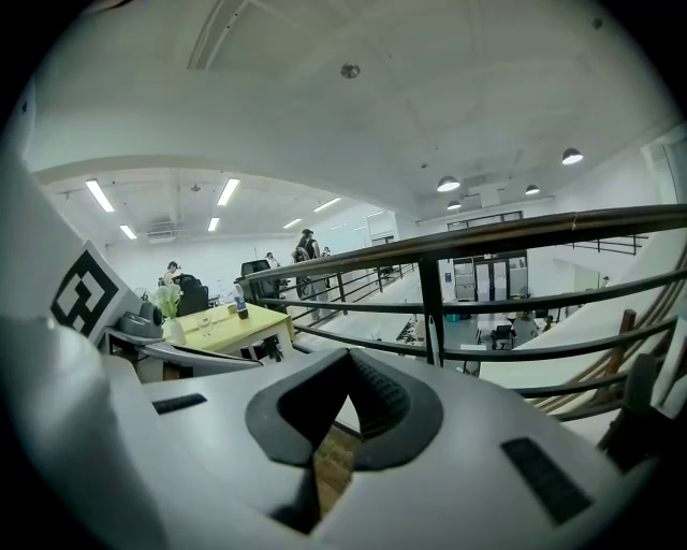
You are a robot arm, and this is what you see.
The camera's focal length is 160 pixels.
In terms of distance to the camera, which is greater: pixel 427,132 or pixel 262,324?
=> pixel 427,132
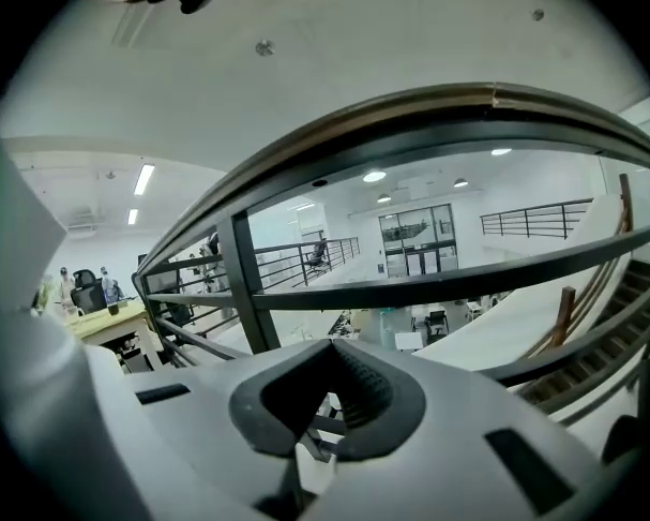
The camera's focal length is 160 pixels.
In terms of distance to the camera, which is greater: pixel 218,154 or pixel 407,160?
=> pixel 218,154
